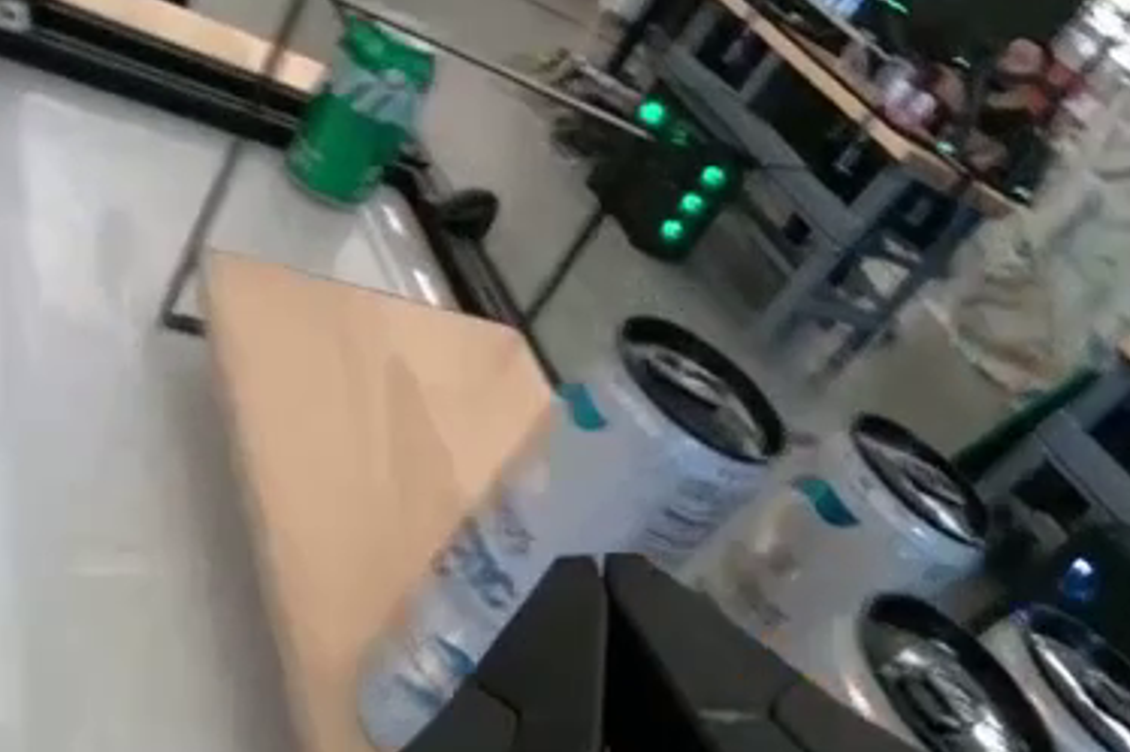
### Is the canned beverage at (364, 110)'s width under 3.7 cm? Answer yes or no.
No

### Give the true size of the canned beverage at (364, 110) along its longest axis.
~11.6 cm

